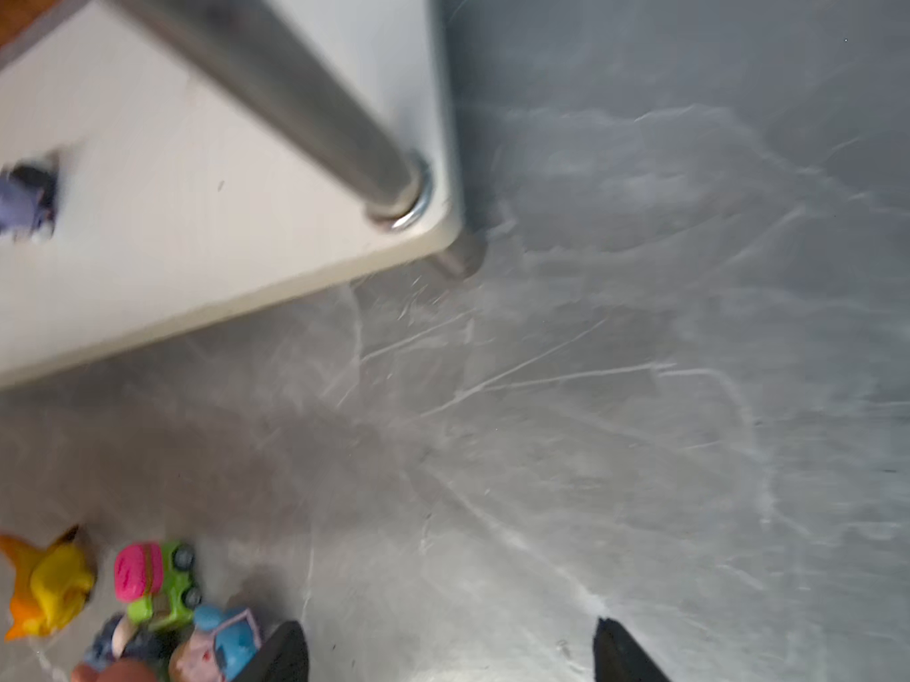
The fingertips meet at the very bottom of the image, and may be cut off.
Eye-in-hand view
To point the jaws dead-on at the chrome post near (294, 97), how much should they move horizontally and vertically in the gripper frame?
[A] left: 3.6 centimetres; up: 9.8 centimetres
[B] right: 3.6 centimetres; down: 9.8 centimetres
[C] left: 3.6 centimetres; down: 9.8 centimetres
[D] right: 3.6 centimetres; up: 9.8 centimetres
A
State the lateral offset of the pink-topped green block near (155, 582) with respect to the gripper tips.
[A] left: 16.9 centimetres
[B] right: 16.9 centimetres
A
Please report the distance between the lens and the chrome post near (294, 97).
[A] 11.2 centimetres
[B] 1.8 centimetres
[C] 3.3 centimetres
[D] 6.1 centimetres
A
How far must you still advance to be level with the pink-topped green block near (155, 582)?
[A] 12.7 centimetres
[B] 18.5 centimetres
A
How far do the arm's fingertips sit from the orange spiky creature near (45, 582)?
[A] 15.0 centimetres
[B] 32.5 centimetres
B
